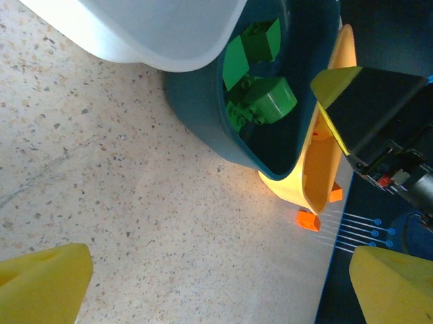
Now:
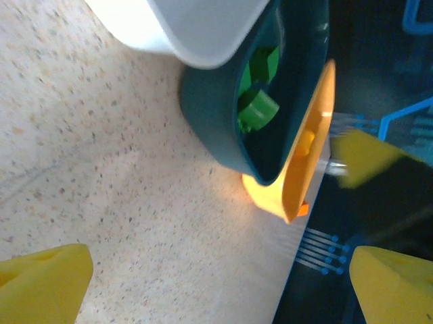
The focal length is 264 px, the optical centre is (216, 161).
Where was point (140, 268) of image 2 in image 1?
[149, 283]
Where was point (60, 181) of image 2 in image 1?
[33, 206]
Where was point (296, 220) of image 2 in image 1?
[329, 206]
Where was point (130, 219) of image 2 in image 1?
[127, 233]
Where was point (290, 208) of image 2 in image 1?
[316, 199]
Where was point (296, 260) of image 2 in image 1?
[337, 247]
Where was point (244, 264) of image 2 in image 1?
[274, 261]
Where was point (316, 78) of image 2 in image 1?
[329, 48]
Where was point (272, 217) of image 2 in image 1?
[301, 208]
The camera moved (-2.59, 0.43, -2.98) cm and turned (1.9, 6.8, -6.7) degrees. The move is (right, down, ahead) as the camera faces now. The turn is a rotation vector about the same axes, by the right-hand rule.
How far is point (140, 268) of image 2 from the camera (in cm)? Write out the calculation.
In image 1: (149, 283)
Lens distortion: small
With the camera's turn undone = (149, 283) rotated by (-1.9, -6.8, 6.7) degrees = (98, 288)
Parallax in x = 98 - 140 = -42 px
Pixels from centre = 98 - 216 = -118 px
Depth = (focal length * move right - pixels from centre * move ahead) / parallax = (264 * (-2.59) - (-118) * (-2.98)) / (-42) = (-683.76 - 351.64) / (-42) = -1035.4 / (-42) = 24.7 cm
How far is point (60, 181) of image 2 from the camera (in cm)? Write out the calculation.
In image 1: (33, 206)
Lens distortion: small
With the camera's turn undone = (33, 206) rotated by (-1.9, -6.8, 6.7) degrees = (-24, 194)
Parallax in x = -24 - 60 = -84 px
Pixels from centre = -24 - 216 = -240 px
Depth = (focal length * move right - pixels from centre * move ahead) / parallax = (264 * (-2.59) - (-240) * (-2.98)) / (-84) = (-683.76 - 715.2) / (-84) = -1398.96 / (-84) = 16.7 cm
